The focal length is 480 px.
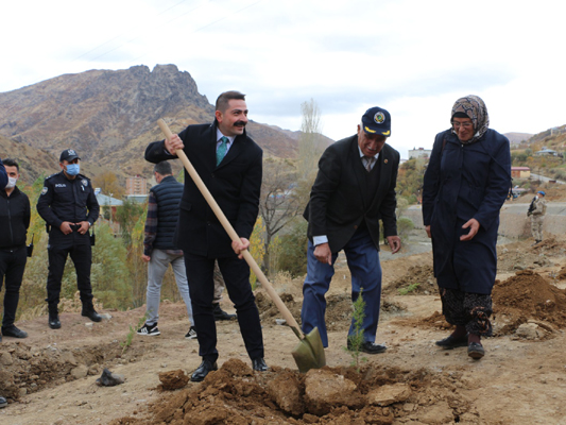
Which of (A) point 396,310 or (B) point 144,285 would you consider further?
(B) point 144,285

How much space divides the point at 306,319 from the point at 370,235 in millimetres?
934

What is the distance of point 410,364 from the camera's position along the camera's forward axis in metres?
3.79

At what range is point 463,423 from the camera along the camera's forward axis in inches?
103

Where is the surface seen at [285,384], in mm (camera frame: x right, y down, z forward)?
(13, 1068, 2963)

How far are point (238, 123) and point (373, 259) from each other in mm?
1695

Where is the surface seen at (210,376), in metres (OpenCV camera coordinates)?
(-0.45, 1.03, 2.99)

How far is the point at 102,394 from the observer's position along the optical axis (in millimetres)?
3493

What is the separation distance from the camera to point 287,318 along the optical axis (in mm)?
3447

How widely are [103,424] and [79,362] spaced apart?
2.21 meters

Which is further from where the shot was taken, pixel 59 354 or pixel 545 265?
pixel 545 265

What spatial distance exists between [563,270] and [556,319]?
412 centimetres

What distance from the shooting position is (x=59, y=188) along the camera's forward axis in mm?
6387

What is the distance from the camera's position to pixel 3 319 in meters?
6.21

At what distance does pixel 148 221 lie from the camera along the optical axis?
227 inches

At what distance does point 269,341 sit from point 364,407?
100 inches

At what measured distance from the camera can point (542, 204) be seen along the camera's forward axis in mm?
17395

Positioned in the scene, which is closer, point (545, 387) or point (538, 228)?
point (545, 387)

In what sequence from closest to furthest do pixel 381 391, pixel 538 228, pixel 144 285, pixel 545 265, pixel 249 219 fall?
pixel 381 391
pixel 249 219
pixel 545 265
pixel 538 228
pixel 144 285

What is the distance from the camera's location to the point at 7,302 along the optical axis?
604 cm

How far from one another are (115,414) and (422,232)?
38961 mm

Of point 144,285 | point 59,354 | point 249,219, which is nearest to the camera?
point 249,219

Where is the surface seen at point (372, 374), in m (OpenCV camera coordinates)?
(0.68, 1.24, 3.64)
